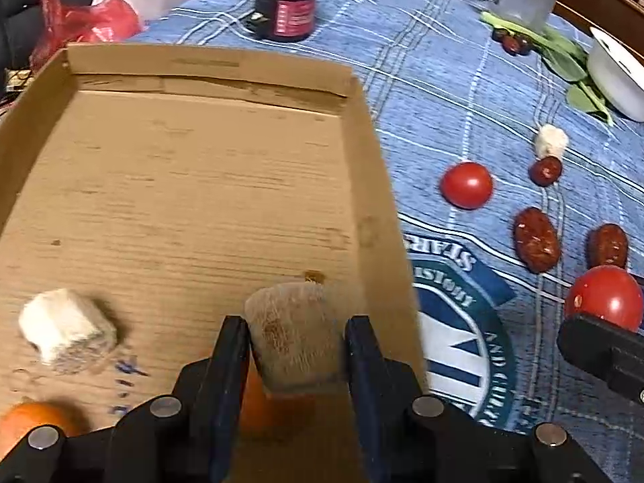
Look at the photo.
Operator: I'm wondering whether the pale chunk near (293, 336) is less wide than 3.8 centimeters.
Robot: yes
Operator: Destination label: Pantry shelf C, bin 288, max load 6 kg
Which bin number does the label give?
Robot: Bin 288
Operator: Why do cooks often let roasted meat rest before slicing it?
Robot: Resting helps the meat keep more of its juices when it is cut.
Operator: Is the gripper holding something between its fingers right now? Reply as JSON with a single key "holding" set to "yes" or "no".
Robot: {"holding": "yes"}
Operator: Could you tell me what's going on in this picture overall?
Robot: A black gripper is holding a pale chunk over an open cardboard box that already contains another pale chunk and some round orange items. Beside the box, shiny red fruits and wrinkled brown ones are scattered on a blue patterned cloth. Green leaves, a white bowl and a bottle are near the back.
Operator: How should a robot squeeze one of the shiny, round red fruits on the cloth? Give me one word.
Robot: Gently
